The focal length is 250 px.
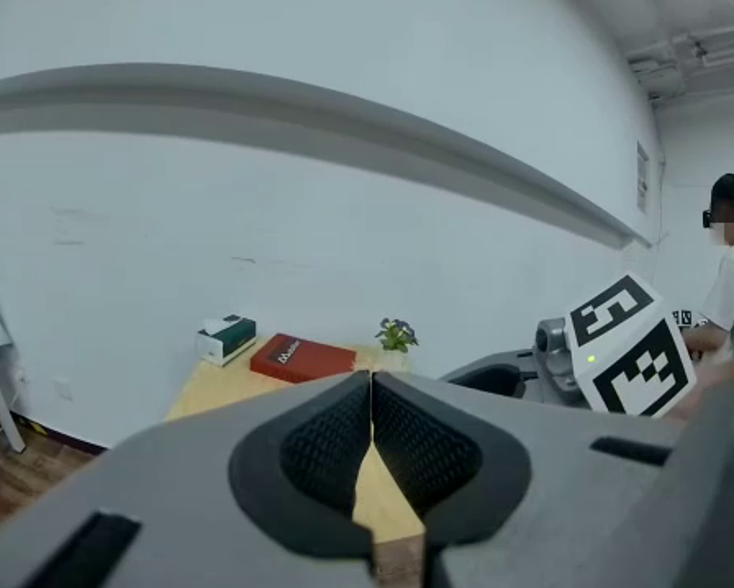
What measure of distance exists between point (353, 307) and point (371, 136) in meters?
0.571

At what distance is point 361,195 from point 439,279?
0.437m

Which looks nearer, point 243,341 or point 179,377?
point 243,341

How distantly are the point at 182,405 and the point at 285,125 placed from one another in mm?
759

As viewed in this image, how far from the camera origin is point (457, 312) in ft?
3.292

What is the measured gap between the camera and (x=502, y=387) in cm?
19.1

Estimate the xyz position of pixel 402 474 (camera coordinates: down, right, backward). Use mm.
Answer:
(71, 13, -88)

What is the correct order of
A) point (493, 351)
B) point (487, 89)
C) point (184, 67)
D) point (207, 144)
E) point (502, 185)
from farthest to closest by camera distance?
point (493, 351) → point (502, 185) → point (487, 89) → point (207, 144) → point (184, 67)

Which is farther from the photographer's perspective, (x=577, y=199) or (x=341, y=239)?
(x=577, y=199)

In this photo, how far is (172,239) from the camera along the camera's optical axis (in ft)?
1.989

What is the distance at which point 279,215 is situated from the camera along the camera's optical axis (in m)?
0.686

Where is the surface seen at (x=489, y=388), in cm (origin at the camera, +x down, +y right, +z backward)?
(8.6, 10.6, -20.3)

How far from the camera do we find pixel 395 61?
510 millimetres

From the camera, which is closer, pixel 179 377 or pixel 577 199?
pixel 179 377

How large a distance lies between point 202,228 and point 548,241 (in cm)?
151.8

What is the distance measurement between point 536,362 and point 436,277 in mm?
766

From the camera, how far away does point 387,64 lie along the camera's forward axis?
507 millimetres

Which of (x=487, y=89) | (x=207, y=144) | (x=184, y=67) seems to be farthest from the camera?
(x=487, y=89)

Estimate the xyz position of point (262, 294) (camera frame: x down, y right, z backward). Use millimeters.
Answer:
(6, -323, -739)

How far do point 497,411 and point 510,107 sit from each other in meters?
1.043

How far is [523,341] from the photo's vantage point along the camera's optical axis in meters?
1.240

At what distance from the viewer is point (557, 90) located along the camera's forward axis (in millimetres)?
731

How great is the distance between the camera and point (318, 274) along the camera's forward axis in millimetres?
776
